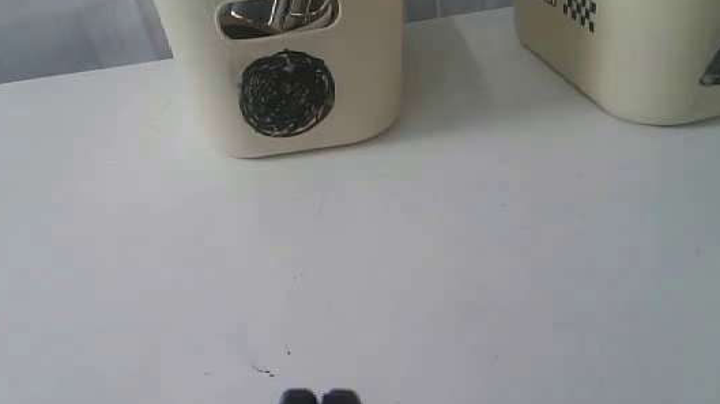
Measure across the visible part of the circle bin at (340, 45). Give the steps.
Physical size ~ 15.7 cm
Edge pixels: (176, 61), (402, 61)
Size in the image = 402 - 176 = 226 px
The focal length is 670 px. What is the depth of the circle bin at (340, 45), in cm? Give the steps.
Distance = focal length * physical size / size in the image = 670 * 15.7 / 226 = 46.5 cm
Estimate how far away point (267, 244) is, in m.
0.42
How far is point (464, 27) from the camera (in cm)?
67.9
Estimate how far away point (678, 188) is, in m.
0.41
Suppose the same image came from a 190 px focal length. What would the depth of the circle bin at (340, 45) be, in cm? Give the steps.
Distance = focal length * physical size / size in the image = 190 * 15.7 / 226 = 13.2 cm
